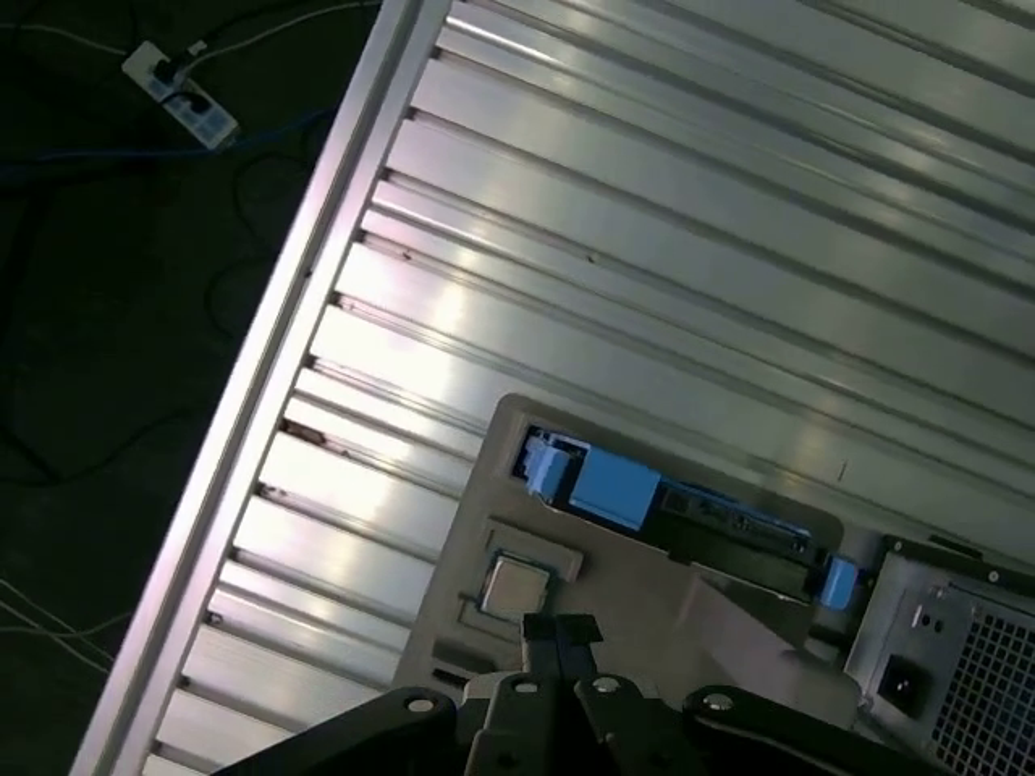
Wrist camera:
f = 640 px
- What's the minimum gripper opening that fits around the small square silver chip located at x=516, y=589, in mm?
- About 33 millimetres, judging by the image.
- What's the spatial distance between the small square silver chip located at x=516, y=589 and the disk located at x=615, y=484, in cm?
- ~15.9 centimetres
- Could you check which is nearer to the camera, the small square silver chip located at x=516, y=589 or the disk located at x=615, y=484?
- The disk sits closer.
